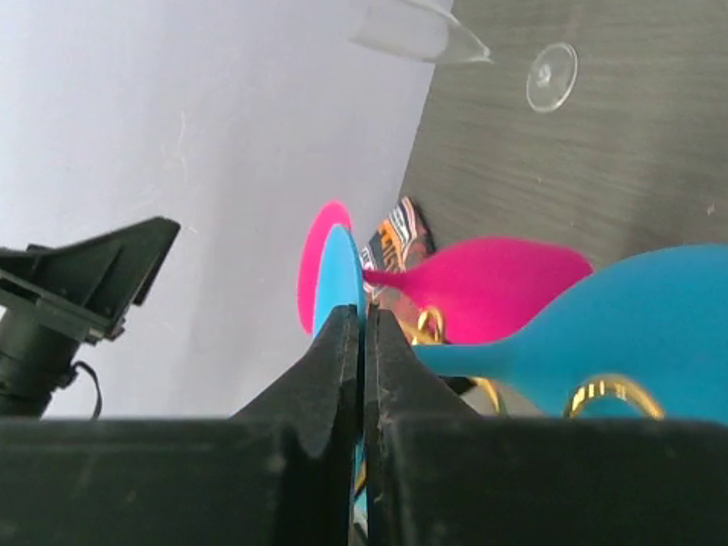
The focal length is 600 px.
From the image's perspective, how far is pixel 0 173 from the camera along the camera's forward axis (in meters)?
0.709

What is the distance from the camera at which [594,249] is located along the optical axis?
49.8cm

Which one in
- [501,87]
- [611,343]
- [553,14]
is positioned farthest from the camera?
[501,87]

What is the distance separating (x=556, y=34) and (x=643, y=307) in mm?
485

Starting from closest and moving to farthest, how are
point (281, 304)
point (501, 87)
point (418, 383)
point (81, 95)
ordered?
1. point (418, 383)
2. point (501, 87)
3. point (81, 95)
4. point (281, 304)

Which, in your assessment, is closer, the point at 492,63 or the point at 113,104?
the point at 492,63

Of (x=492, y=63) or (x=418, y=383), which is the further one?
(x=492, y=63)

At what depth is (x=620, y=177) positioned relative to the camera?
0.482m

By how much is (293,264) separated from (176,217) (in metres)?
0.182

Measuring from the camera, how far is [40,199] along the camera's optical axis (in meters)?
0.736

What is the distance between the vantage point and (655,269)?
18.4 centimetres

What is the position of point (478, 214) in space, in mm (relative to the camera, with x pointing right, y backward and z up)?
(126, -655, 65)

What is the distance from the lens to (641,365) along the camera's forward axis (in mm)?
164

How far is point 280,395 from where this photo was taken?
0.292 ft

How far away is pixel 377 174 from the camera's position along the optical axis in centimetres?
88.6

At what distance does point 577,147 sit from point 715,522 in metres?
0.543

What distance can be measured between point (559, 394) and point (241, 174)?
2.309 ft

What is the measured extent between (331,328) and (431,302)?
0.767 feet

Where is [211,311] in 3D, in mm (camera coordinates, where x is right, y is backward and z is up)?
(-219, -869, -55)

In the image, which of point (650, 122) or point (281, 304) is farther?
point (281, 304)

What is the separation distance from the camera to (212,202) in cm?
81.4

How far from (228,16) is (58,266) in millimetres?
468

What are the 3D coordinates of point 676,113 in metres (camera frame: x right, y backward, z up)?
(0.235, -0.440, 0.120)
